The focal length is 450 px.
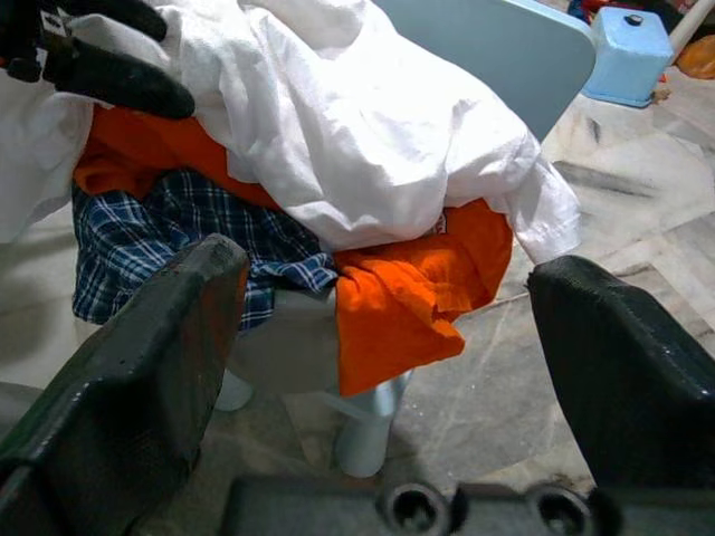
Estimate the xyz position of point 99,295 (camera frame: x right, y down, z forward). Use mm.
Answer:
(-165, 18, 292)

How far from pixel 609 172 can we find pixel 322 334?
118.9 cm

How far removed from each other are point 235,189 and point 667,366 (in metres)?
0.312

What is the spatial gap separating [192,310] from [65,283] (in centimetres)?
102.3

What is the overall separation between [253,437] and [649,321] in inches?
31.61

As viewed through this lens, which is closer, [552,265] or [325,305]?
[552,265]

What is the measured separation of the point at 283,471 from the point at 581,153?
3.680 ft

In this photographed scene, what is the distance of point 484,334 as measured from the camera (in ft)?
3.040

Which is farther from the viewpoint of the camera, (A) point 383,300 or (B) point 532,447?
(B) point 532,447

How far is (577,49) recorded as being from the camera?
1.384 ft

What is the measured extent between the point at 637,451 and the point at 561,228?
0.276 metres

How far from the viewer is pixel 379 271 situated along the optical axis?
29.3cm

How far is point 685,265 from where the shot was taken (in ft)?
3.527

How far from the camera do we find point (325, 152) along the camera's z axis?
11.93 inches

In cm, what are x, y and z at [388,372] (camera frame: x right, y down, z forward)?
(2.4, 7.8, 33.7)

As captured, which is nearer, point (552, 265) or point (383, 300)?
point (552, 265)

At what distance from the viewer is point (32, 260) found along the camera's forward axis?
0.944m

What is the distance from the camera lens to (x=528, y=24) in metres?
0.424

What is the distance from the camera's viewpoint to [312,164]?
1.013 feet

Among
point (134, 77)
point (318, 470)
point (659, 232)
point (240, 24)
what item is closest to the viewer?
point (134, 77)

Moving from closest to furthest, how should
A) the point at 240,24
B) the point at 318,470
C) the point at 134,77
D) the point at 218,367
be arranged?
1. the point at 218,367
2. the point at 134,77
3. the point at 240,24
4. the point at 318,470

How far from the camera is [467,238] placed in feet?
1.049

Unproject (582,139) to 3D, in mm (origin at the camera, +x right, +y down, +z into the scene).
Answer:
(654, -369, 1293)
